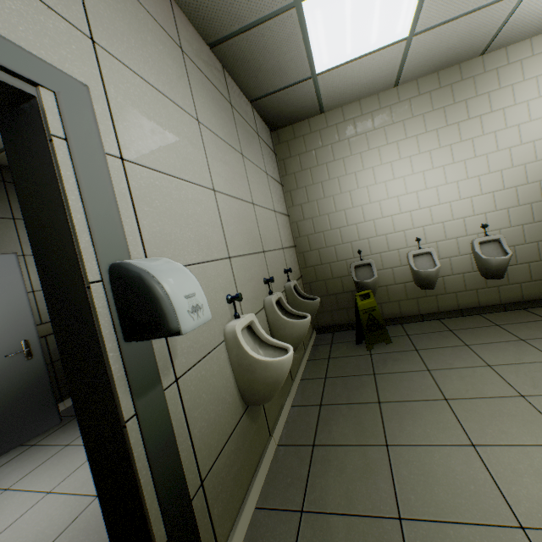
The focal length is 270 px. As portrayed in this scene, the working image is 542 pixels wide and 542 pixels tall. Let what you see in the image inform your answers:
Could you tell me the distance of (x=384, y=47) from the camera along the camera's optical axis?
9.39ft

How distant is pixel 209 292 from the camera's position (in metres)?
1.60

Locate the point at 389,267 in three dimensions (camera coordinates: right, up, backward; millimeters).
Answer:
(1760, 56, -4008)

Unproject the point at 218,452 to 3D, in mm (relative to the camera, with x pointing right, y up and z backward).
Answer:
(-267, -930, -1388)

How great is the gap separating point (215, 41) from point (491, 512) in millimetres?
3597

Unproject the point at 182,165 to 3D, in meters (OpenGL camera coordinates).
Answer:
(-0.52, 0.62, -1.58)

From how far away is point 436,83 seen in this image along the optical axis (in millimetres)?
3594

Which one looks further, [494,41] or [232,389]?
[494,41]

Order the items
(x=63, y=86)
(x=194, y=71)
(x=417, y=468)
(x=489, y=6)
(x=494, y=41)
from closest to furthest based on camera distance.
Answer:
(x=63, y=86), (x=417, y=468), (x=194, y=71), (x=489, y=6), (x=494, y=41)

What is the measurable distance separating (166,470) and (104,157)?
4.04 feet

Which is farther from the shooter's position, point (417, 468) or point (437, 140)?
point (437, 140)

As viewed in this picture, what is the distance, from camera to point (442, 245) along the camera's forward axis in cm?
379

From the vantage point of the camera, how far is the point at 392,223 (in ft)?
12.9

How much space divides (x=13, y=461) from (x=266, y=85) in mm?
4650

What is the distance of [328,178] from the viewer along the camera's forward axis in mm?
4109

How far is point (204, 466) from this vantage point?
1264 mm

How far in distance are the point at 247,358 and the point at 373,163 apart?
349cm

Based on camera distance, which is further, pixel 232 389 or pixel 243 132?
pixel 243 132

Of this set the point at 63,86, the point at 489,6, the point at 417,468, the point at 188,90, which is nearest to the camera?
the point at 63,86

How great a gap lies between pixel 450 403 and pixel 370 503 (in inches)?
42.7

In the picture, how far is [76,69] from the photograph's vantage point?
101cm

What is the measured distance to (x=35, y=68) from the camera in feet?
2.82

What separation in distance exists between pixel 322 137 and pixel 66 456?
484 centimetres
